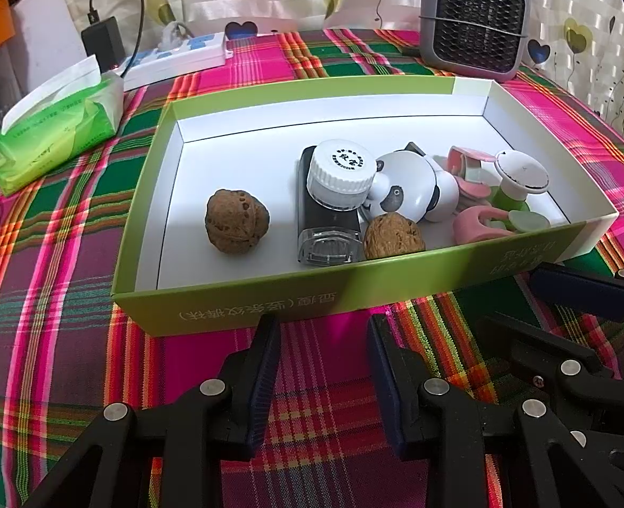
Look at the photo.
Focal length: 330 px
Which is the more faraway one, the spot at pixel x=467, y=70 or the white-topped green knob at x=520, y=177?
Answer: the spot at pixel x=467, y=70
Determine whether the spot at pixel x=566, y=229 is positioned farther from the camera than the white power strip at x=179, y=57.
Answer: no
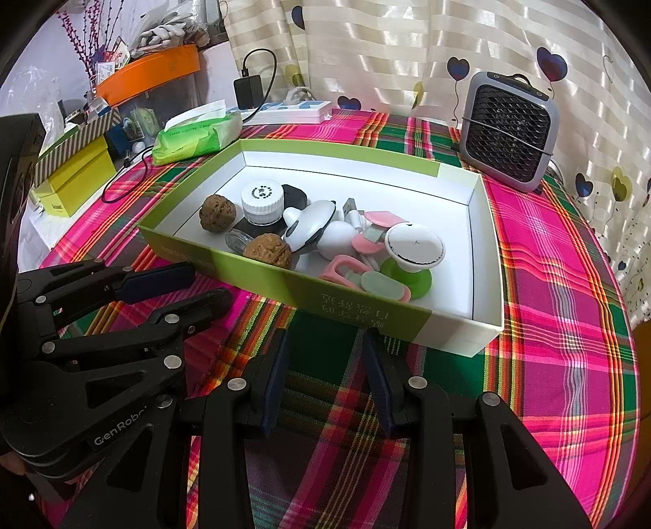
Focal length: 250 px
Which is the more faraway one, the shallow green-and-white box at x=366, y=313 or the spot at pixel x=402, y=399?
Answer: the shallow green-and-white box at x=366, y=313
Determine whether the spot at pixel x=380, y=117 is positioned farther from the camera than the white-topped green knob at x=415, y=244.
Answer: yes
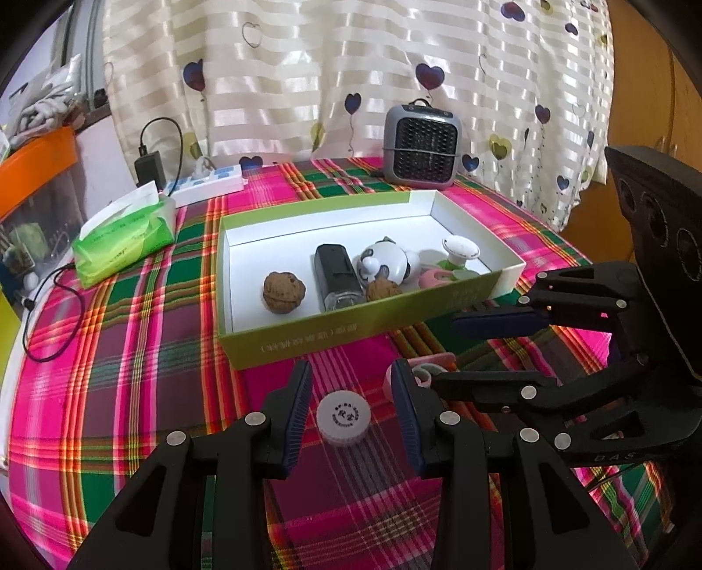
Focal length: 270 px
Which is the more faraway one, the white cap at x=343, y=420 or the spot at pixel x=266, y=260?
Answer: the spot at pixel x=266, y=260
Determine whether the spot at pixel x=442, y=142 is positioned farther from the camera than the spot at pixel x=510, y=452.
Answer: yes
